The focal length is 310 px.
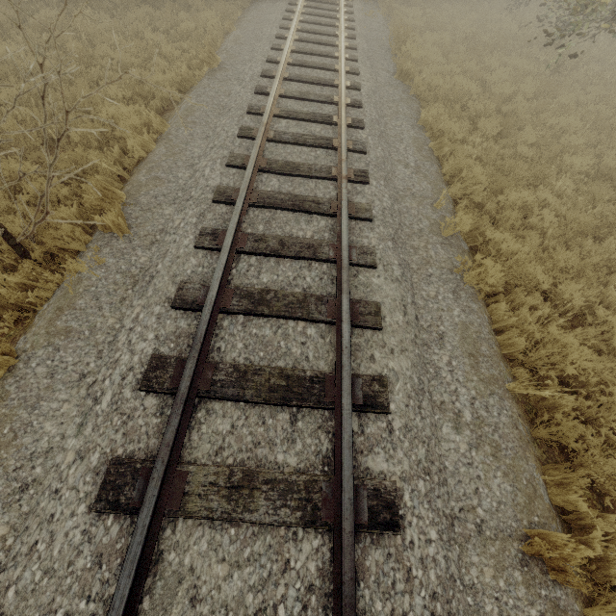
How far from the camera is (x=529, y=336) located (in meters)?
4.46

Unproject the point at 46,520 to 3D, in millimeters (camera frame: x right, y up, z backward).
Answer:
(-2078, -1688, -2449)

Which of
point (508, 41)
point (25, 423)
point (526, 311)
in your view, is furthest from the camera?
point (508, 41)

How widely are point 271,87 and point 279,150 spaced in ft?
8.58

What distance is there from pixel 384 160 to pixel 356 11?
414 inches

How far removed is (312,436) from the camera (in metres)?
2.96

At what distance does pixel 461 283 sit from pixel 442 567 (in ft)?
11.1

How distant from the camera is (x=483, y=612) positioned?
2.47 metres

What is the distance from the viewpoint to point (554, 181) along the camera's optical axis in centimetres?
684

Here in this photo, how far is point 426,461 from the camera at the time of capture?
297cm

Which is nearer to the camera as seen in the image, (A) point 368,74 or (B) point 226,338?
(B) point 226,338

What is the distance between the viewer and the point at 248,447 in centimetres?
285

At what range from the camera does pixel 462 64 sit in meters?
10.1

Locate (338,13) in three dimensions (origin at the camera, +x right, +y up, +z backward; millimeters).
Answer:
(1133, 10986, -11508)

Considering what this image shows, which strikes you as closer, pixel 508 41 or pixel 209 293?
pixel 209 293

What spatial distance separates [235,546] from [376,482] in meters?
1.27

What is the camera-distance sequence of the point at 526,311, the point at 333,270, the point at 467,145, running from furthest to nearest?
the point at 467,145 → the point at 526,311 → the point at 333,270

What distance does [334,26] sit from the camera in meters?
10.5

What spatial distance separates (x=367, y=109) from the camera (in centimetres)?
712

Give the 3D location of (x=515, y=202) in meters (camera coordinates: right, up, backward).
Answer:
(3.99, 2.03, -5.92)

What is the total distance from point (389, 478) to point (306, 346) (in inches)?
60.0

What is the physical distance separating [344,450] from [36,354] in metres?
3.37

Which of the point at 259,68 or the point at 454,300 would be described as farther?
the point at 259,68
